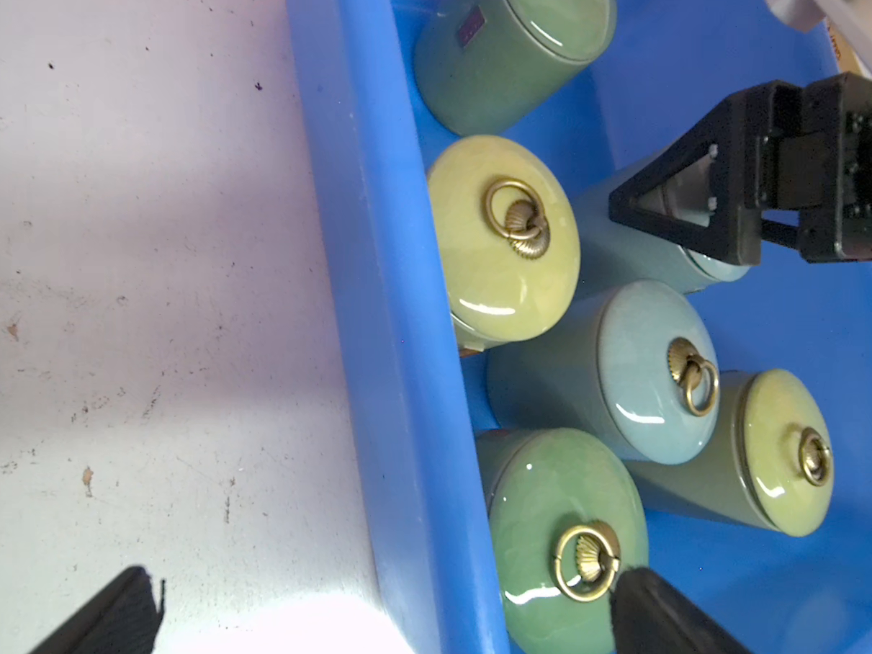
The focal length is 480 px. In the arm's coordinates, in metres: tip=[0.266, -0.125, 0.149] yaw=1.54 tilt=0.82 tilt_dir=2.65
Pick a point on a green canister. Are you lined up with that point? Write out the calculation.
Green canister: pixel (549, 534)
Where the gripper would land if lowered straight down: (250, 515)
Gap right in the picture ~ 0.091 m
Gap up in the picture ~ -0.002 m
Picture right, in the arm's axes = (cos(yaw), sin(yaw)) = (cos(1.54), sin(1.54)) = (0.031, 1.000)
Picture up, in the arm's axes = (-sin(yaw), cos(yaw)) = (-1.000, 0.031)
Move = gap right * picture right + gap up * picture up = 0.091 * (0.031, 1.000) + (-0.002) * (-1.000, 0.031) = (0.005, 0.091) m
Goal = tip + move = (0.266, -0.125) + (0.005, 0.091) = (0.271, -0.034) m
Distance to move = sqrt(0.005**2 + 0.091**2) = 0.091 m
Lined up (within 0.02 m)? 0.091 >= 0.02, so no
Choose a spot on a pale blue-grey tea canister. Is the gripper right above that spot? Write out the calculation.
Pale blue-grey tea canister: pixel (633, 257)
Where the gripper would land if lowered straight down: (250, 515)
Gap right in the picture ~ 0.189 m
Gap up in the picture ~ 0.124 m
Picture right, in the arm's axes = (cos(yaw), sin(yaw)) = (cos(1.54), sin(1.54)) = (0.031, 1.000)
Picture up, in the arm's axes = (-sin(yaw), cos(yaw)) = (-1.000, 0.031)
Move = gap right * picture right + gap up * picture up = 0.189 * (0.031, 1.000) + 0.124 * (-1.000, 0.031) = (-0.118, 0.193) m
Goal = tip + move = (0.266, -0.125) + (-0.118, 0.193) = (0.148, 0.068) m
Distance to move = sqrt((-0.118)**2 + 0.193**2) = 0.226 m
Lined up (within 0.02 m)? 0.226 >= 0.02, so no
